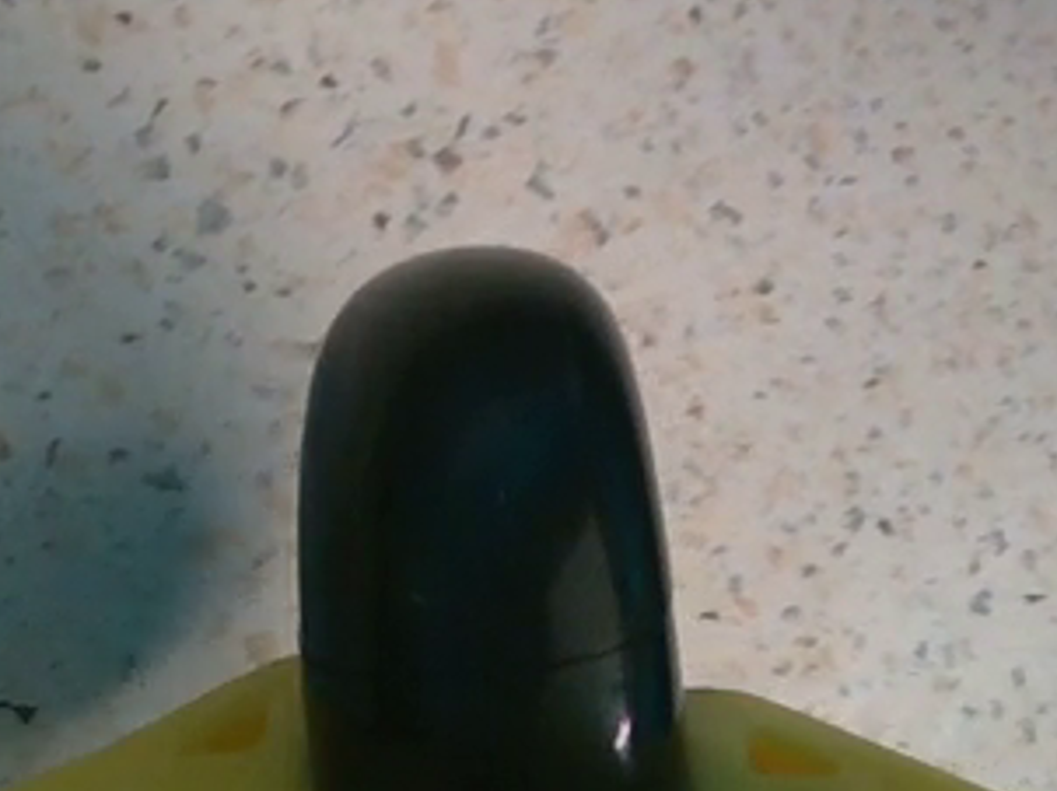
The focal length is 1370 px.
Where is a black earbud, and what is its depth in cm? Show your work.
Position in the image: (491, 691)
Opposite edges: (305, 679), (671, 643)
Apparent size = √((671 − 305)² + (679 − 643)²) = 368 px
Physical size ≈ 1.9 cm
Distance = focal length × physical size ÷ apparent size = 1370 × 1.9 ÷ 368 = 7.1 cm
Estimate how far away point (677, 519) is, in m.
0.16
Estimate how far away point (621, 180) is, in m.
0.17
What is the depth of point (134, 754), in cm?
7.6
